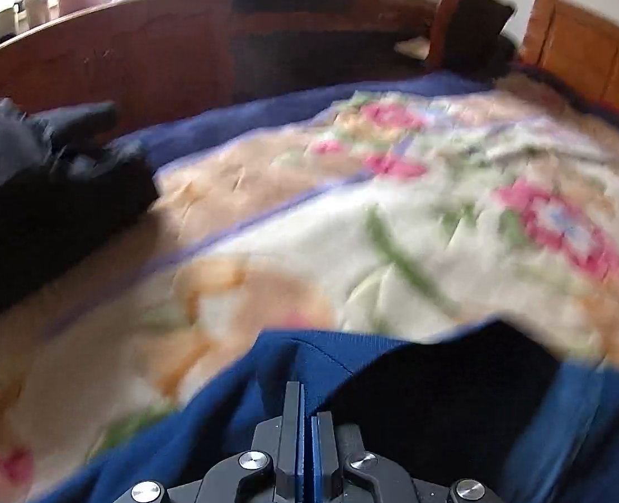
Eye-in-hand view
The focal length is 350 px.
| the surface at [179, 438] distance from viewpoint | 119 mm |
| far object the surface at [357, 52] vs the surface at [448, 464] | the surface at [357, 52] |
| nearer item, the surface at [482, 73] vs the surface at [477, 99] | the surface at [477, 99] |
